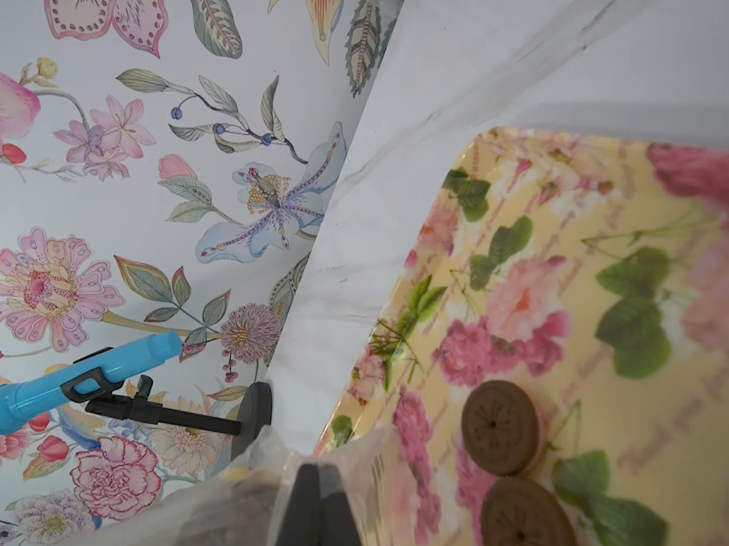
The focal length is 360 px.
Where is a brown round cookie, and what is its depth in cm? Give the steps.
Position in the image: (527, 529)
Endpoints: (482, 540), (575, 540)
Size in the image = 575 − 482 = 93 px
Actual size ≈ 2.8 cm
Distance = focal length × actual size / size in the image = 360 × 2.8 / 93 = 10.8 cm
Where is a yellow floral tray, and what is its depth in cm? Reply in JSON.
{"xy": [632, 276], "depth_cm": 10.8}
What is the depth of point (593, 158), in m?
0.122
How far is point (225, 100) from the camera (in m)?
0.420
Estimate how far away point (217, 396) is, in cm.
55.4
